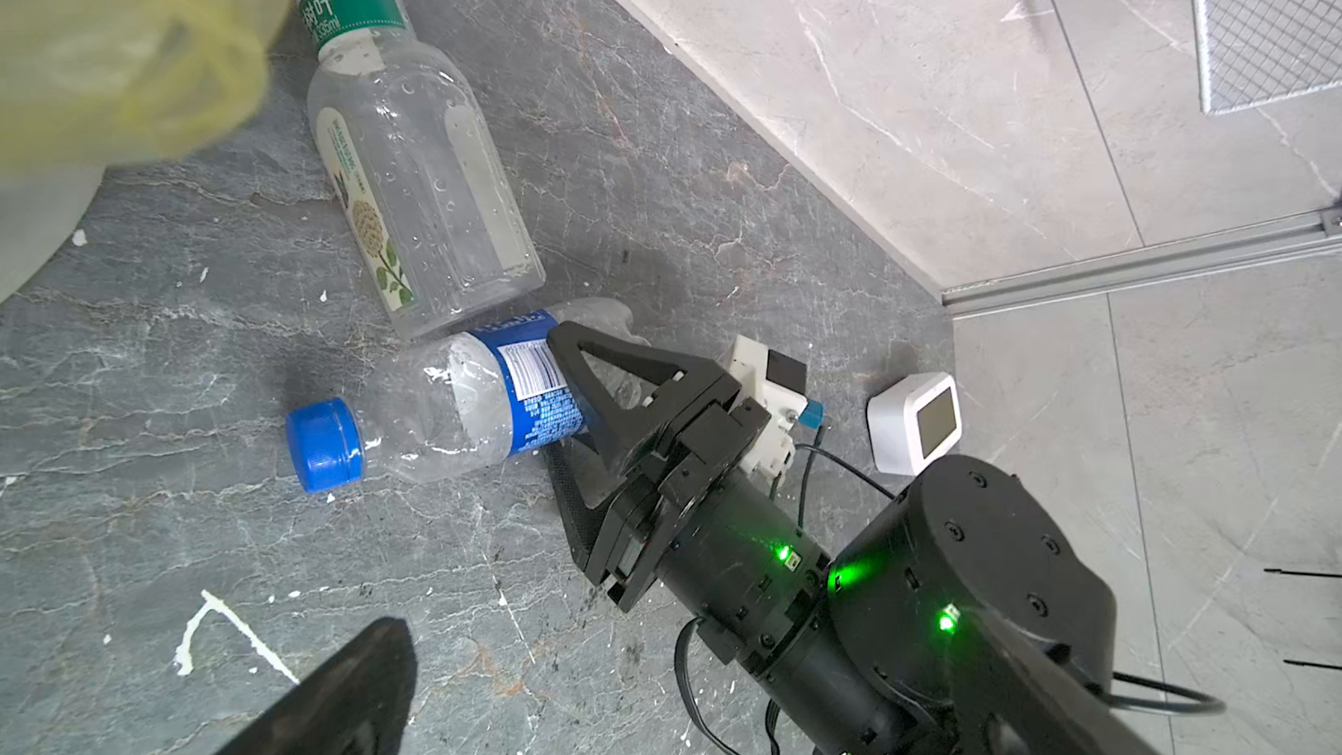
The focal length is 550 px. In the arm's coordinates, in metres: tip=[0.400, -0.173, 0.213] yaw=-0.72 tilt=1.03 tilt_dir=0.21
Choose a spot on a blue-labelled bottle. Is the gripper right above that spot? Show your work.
Blue-labelled bottle: pixel (443, 417)
Spot straight below the gripper: (338, 576)
Gap right in the picture ≈ 0.017 m
Gap up in the picture ≈ 0.058 m
Picture right, in the arm's axes = (cos(yaw), sin(yaw)) = (cos(-0.72), sin(-0.72)) = (0.752, -0.659)
Picture up, in the arm's axes = (-sin(yaw), cos(yaw)) = (0.659, 0.752)
Move = gap right × picture right + gap up × picture up = 0.017 × (0.752, -0.659) + 0.058 × (0.659, 0.752) = (0.051, 0.032) m
Goal = tip + move = (0.400, -0.173) + (0.051, 0.032) = (0.451, -0.141) m
Length of the move = √(0.051² + 0.032²) = 0.060 m
Lined up (within 0.02 m)? 0.060 ≥ 0.02, so no
